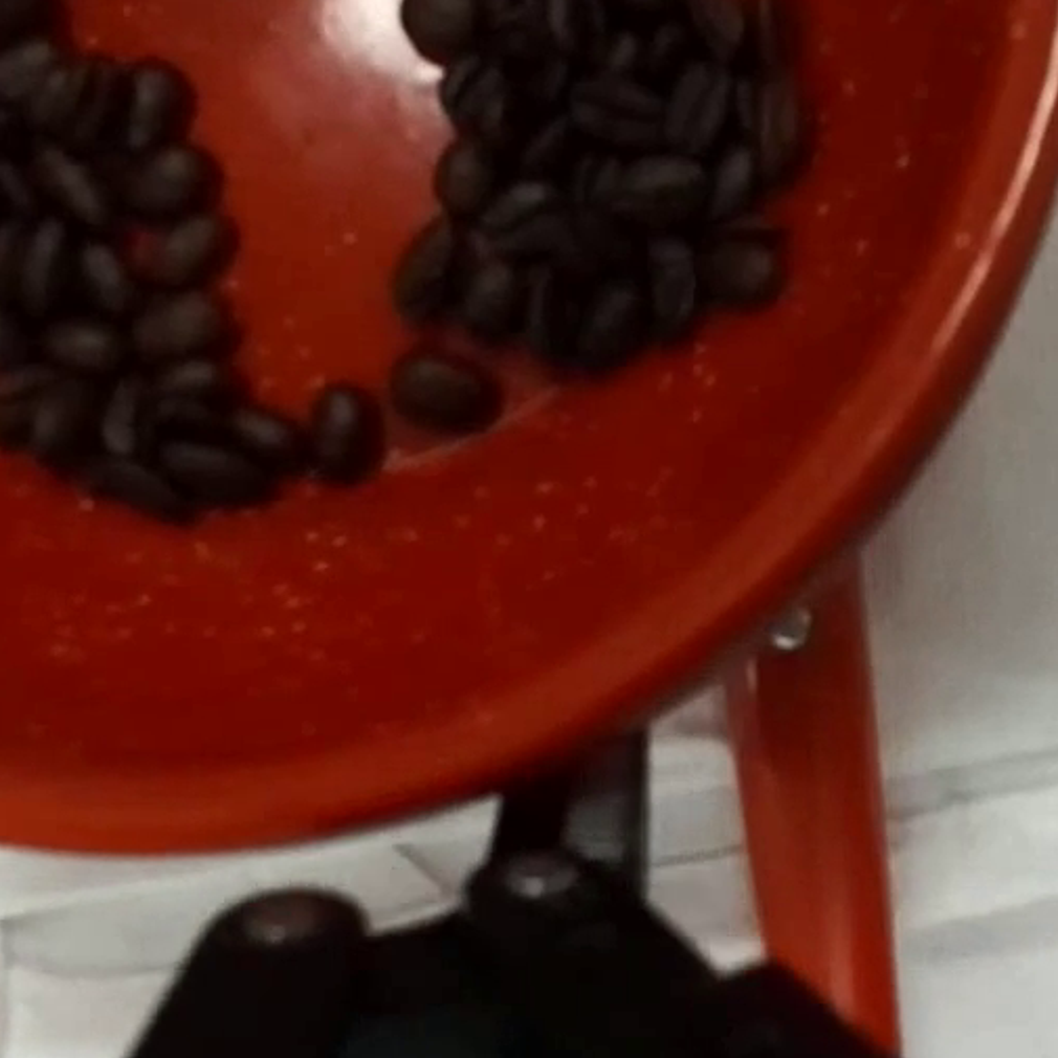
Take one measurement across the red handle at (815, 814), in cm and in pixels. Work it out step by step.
True size ≈ 1.6 cm
Edges: (745, 822), (883, 808)
Size in pixels = √((883 - 745)² + (822 - 808)²) = 139 px
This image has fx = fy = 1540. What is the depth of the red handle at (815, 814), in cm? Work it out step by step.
Distance from the camera = focal length × true size / size in pixels = 1540 × 1.6 / 139 = 17.7 cm
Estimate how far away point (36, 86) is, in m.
0.19
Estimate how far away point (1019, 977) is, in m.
0.20
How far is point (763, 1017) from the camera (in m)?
0.10
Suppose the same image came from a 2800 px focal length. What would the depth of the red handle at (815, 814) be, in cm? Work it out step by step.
Distance from the camera = focal length × true size / size in pixels = 2800 × 1.6 / 139 = 32.2 cm
